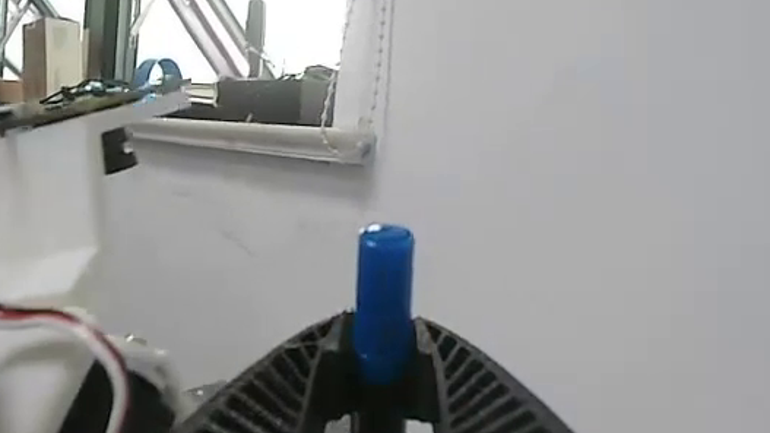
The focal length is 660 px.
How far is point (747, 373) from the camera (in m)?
0.46
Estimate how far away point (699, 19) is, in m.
0.48
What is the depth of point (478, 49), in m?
0.62
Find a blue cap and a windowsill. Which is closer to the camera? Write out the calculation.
Blue cap: at (382, 332), depth ≈ 12.0 cm
Windowsill: at (269, 139), depth ≈ 83.3 cm
Depths: 12.0 < 83.3
Closer: blue cap
